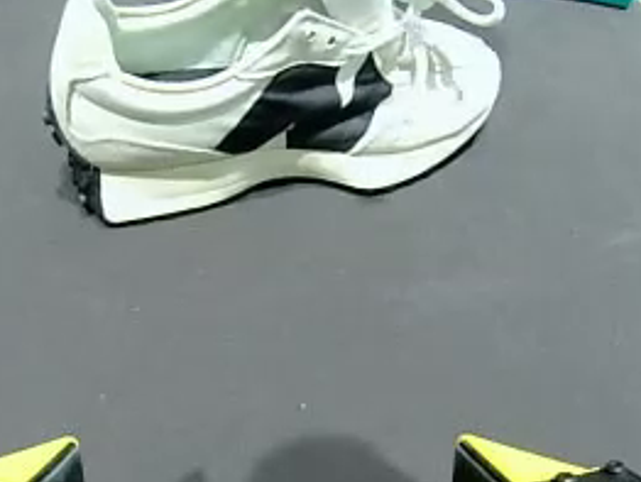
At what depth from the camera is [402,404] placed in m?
0.252

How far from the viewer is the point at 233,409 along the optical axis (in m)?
0.238

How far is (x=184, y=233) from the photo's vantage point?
28.6 cm

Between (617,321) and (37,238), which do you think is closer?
(37,238)

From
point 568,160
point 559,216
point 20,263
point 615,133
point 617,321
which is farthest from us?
point 615,133

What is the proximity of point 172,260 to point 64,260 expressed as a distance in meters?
0.063

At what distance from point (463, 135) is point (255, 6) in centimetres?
15.0

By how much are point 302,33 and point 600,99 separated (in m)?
0.341

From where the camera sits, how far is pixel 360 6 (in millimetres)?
235

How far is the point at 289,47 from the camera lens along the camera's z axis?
0.774 ft

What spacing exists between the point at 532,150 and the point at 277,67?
22.2cm

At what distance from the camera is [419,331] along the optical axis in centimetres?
27.5

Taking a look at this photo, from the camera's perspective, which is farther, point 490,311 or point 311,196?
point 311,196

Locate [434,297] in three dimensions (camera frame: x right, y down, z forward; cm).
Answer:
(6.5, 3.1, 28.8)

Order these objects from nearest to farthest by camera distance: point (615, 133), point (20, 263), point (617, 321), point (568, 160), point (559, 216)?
point (20, 263) < point (617, 321) < point (559, 216) < point (568, 160) < point (615, 133)

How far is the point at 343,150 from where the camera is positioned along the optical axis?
0.966 ft

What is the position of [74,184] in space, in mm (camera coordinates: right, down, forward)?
(-149, -36, 289)

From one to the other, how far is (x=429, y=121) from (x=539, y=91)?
18.0cm

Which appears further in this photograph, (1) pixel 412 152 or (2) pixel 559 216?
(2) pixel 559 216

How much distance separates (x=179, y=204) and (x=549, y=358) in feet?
0.760

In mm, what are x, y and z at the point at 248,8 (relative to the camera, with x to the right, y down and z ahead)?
(-38, -133, 272)

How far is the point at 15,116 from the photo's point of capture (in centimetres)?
31.9

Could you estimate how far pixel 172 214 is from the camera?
29.2 cm
